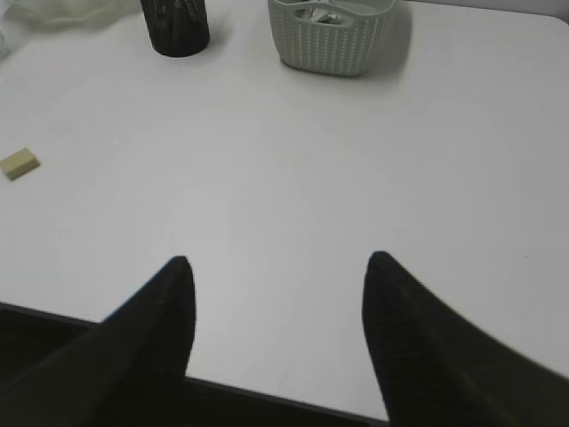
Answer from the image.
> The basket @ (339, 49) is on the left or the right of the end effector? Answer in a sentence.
Relative to the end effector, the basket @ (339, 49) falls on the right.
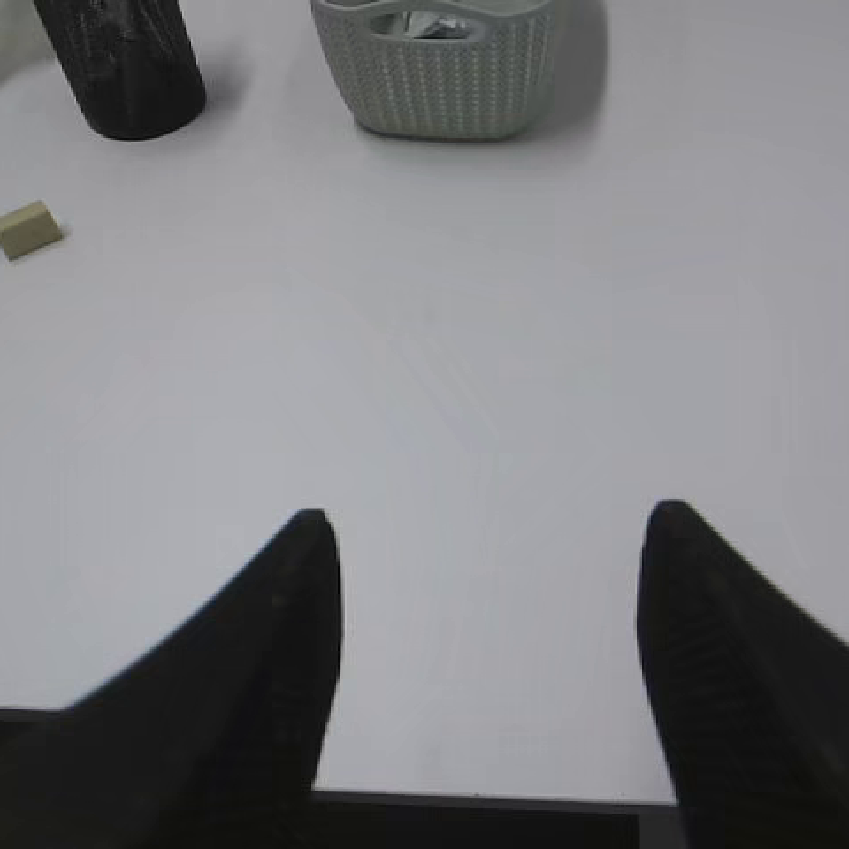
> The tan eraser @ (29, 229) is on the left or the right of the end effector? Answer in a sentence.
Relative to the end effector, the tan eraser @ (29, 229) falls on the left.
